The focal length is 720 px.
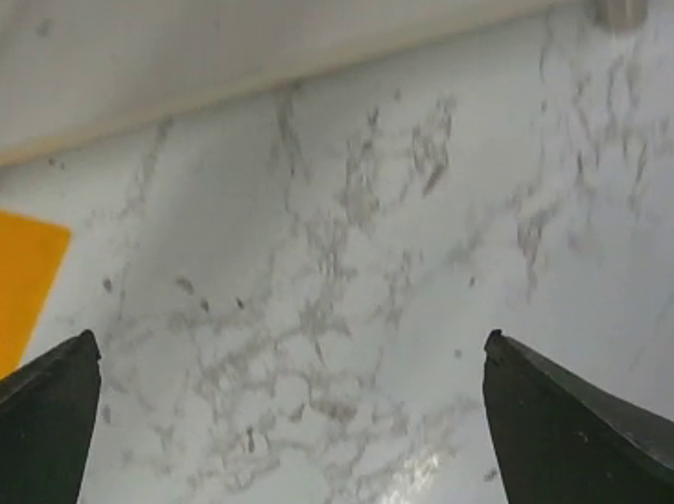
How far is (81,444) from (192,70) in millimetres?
310

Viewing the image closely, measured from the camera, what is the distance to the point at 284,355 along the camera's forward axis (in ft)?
1.30

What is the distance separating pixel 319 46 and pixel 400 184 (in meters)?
0.09

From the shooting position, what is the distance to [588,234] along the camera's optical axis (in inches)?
14.08

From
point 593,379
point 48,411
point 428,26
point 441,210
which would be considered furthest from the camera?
point 441,210

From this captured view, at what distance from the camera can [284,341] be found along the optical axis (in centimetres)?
40.1

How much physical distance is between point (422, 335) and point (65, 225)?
275mm

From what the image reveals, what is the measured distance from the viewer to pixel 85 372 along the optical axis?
138 millimetres

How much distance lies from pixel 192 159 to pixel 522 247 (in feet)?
0.74

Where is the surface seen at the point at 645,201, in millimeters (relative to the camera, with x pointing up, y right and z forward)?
(24, 148, 353)

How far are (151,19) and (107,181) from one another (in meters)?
0.12

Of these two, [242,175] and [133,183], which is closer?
[242,175]

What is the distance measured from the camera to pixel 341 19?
0.38 meters

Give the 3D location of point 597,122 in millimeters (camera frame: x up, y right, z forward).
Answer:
(67, 133, 376)

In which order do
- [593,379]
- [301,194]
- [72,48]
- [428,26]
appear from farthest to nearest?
[72,48] > [301,194] > [428,26] > [593,379]

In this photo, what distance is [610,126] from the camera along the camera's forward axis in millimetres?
373

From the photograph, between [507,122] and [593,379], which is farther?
[507,122]

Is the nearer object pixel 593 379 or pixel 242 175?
pixel 593 379

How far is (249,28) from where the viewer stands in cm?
40.4

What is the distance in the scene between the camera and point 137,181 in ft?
1.59

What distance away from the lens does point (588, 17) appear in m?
0.40

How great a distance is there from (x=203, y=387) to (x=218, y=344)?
0.084 ft

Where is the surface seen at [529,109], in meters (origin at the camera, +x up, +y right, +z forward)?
(0.077, 0.103, 0.393)
